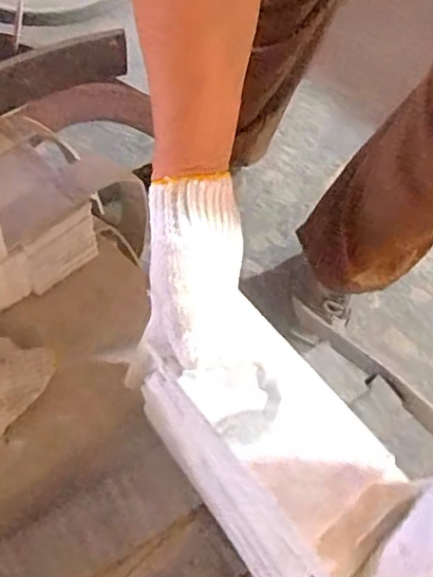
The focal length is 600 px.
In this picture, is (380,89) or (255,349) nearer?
(255,349)

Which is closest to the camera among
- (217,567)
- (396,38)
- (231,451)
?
(231,451)

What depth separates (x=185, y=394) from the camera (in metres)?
0.385

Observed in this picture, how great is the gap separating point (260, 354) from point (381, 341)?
46.3 centimetres

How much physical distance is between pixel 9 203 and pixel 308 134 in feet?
2.016

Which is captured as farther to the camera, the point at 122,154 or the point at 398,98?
the point at 398,98

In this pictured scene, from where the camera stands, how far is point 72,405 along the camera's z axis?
20.11 inches

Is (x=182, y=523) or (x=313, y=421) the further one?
(x=182, y=523)

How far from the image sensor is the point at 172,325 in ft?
1.254

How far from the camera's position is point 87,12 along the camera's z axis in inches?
43.33

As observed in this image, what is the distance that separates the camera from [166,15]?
0.335 metres

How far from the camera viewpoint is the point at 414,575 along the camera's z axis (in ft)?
1.170

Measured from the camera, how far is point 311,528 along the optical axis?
35.8 cm

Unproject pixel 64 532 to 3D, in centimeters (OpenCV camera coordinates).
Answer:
(-11.8, 18.5, 47.0)

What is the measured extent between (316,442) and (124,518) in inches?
7.38

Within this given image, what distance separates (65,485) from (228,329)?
0.198 m

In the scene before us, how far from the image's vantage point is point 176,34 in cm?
33.9

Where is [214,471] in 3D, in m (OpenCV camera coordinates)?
(-0.003, 0.117, 0.405)

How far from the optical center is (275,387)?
0.391 m

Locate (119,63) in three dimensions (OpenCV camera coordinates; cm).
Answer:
(-10.5, -24.5, 62.2)

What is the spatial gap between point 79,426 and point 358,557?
238 millimetres

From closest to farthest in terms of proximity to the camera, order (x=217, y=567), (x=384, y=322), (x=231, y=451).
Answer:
1. (x=231, y=451)
2. (x=217, y=567)
3. (x=384, y=322)

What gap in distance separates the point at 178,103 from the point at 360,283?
16.79 inches
